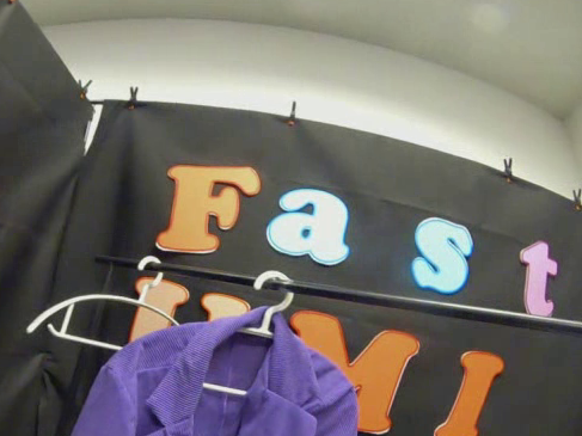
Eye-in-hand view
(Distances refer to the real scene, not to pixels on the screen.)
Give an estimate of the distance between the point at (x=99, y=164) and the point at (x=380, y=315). ~995 mm.
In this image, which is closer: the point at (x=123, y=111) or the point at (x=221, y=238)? The point at (x=221, y=238).
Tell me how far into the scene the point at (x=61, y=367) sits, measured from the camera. ~870 mm.
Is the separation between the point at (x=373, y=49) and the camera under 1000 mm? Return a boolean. False
